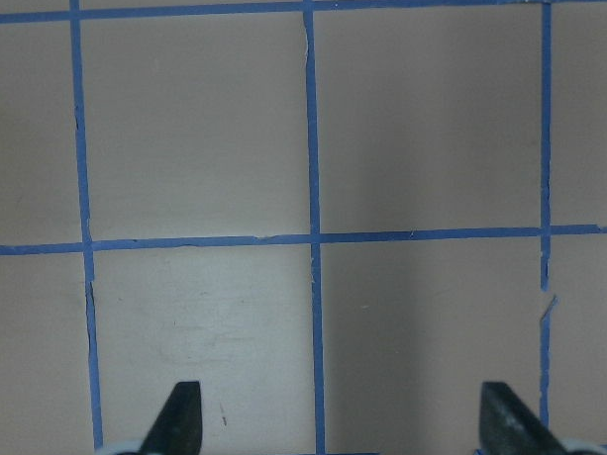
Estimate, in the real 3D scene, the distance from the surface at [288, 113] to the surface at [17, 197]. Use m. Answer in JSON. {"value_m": 0.297}
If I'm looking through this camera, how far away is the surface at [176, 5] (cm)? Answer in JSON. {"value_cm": 46.6}
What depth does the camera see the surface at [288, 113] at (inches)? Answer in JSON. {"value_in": 18.6}
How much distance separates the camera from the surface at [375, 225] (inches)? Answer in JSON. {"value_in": 18.9}
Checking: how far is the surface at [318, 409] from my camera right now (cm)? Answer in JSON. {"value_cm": 49.2}
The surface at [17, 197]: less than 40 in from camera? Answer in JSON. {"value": true}
